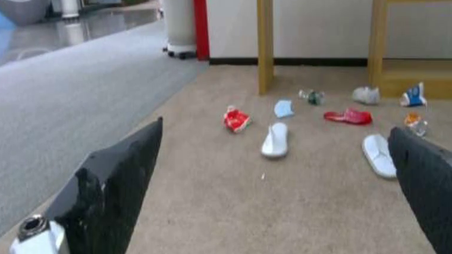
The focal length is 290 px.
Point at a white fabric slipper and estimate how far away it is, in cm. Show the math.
Position in the image: (275, 148)
Edges: (264, 140), (286, 140)
Size in the image = 286 − 264 = 22 px
Physical size ≈ 9.0 cm
Distance from the camera = focal length × physical size / size in the image = 290 × 9.0 / 22 = 118.6 cm
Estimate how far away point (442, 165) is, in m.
0.085
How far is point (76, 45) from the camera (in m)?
3.542
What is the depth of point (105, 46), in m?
3.381
